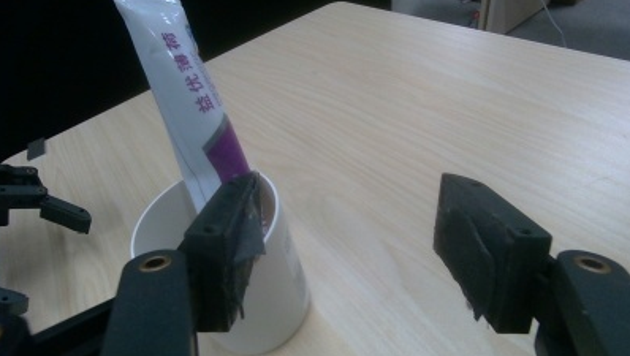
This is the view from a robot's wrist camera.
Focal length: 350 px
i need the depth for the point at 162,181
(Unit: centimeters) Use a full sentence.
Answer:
The estimated depth of the point at 162,181 from the camera is 35.4 cm.
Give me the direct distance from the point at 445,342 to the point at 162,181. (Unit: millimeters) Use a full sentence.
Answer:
The distance separating the point at 445,342 and the point at 162,181 is roughly 294 mm.
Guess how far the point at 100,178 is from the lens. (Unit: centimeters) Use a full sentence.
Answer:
The range from the camera to the point at 100,178 is 37.8 cm.
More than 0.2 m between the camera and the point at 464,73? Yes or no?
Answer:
yes
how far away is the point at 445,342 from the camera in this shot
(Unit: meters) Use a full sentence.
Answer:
The point at 445,342 lies at roughly 0.201 m from the camera.
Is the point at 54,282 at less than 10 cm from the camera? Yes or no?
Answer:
no
